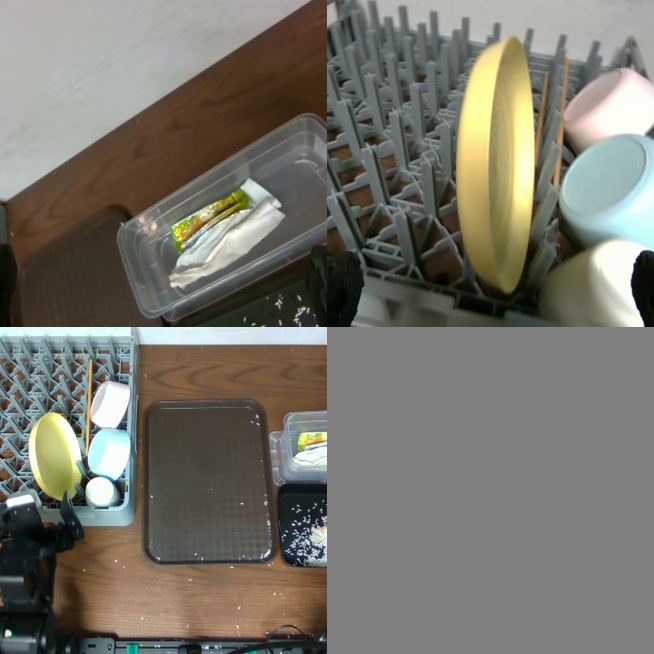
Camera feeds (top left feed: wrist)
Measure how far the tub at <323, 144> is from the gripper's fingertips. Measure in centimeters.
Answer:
36.0 centimetres
